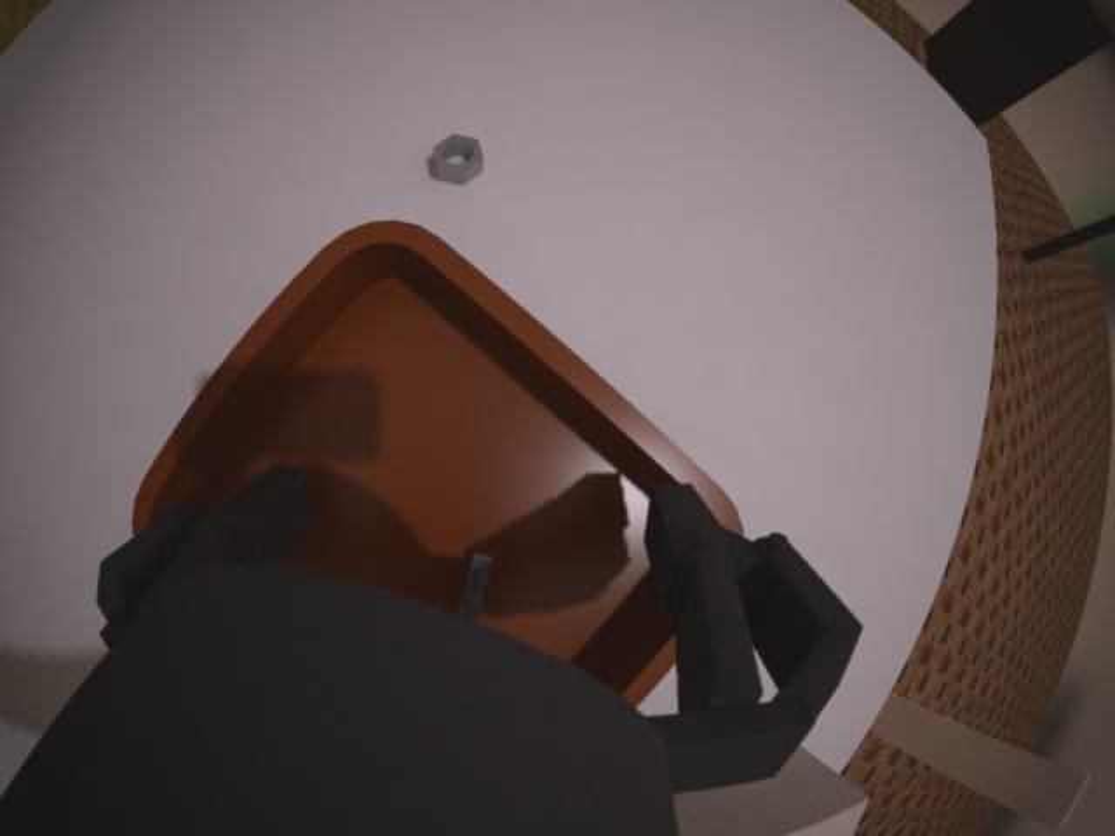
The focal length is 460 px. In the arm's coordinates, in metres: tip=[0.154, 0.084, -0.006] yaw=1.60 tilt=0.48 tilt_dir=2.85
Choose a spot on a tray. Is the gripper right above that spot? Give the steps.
Tray: at (443, 451)
Going straight down, the gripper lands at: (469, 502)
Gap right in the picture: about -0.009 m
Gap up in the picture: about 0.014 m
Picture right, in the arm's axes = (cos(yaw), sin(yaw)) = (cos(1.60), sin(1.60)) = (-0.029, 1.000)
Picture up, in the arm's axes = (-sin(yaw), cos(yaw)) = (-1.000, -0.029)
Move = gap right * picture right + gap up * picture up = -0.009 * (-0.029, 1.000) + 0.014 * (-1.000, -0.029) = (-0.014, -0.009) m
Goal = tip + move = (0.154, 0.084) + (-0.014, -0.009) = (0.140, 0.075) m
Distance to move = sqrt((-0.014)^2 + (-0.009)^2) = 0.017 m
Lined up (within 0.02 m)? 0.017 < 0.02, so yes
